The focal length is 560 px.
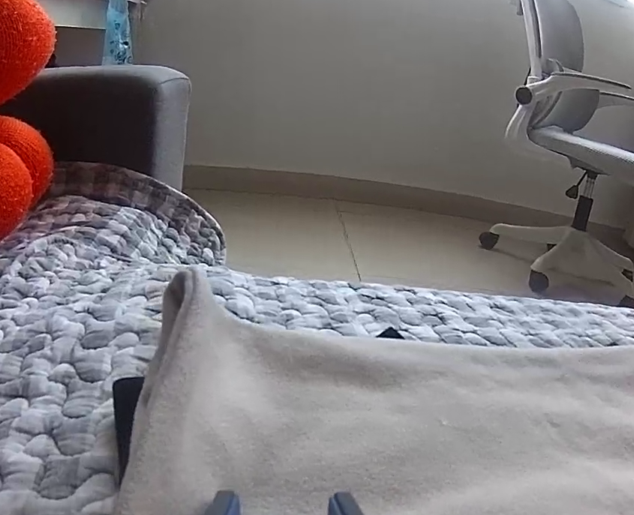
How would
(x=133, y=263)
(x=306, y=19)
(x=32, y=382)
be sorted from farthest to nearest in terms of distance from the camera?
(x=306, y=19)
(x=133, y=263)
(x=32, y=382)

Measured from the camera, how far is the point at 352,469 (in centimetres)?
17.3

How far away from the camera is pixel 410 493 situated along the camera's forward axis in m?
0.17

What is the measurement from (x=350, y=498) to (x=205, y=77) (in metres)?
2.05

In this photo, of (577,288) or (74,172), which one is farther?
(577,288)

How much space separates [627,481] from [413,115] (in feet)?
6.68

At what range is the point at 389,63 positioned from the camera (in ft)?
6.66

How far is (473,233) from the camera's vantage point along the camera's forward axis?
2042 mm

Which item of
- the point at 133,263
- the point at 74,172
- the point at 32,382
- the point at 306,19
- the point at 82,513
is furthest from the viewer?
the point at 306,19

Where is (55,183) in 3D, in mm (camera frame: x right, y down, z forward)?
(-279, -91, 561)

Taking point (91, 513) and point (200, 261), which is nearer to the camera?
point (91, 513)

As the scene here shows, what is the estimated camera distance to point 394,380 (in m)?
0.23

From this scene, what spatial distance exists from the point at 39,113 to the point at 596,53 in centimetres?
211.3

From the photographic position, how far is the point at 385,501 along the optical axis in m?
0.16

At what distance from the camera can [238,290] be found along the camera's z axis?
1.143 ft

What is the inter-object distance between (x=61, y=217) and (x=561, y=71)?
1.42 m

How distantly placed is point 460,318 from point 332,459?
21.0 cm

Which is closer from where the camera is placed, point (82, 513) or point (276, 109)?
point (82, 513)

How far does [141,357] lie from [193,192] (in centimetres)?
186.0

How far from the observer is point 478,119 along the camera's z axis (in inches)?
83.04

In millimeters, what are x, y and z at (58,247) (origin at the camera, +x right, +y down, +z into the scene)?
(-198, -14, 403)

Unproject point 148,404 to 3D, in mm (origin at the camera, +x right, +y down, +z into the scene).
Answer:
(-53, 45, 166)

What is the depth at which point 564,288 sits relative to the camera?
1655mm
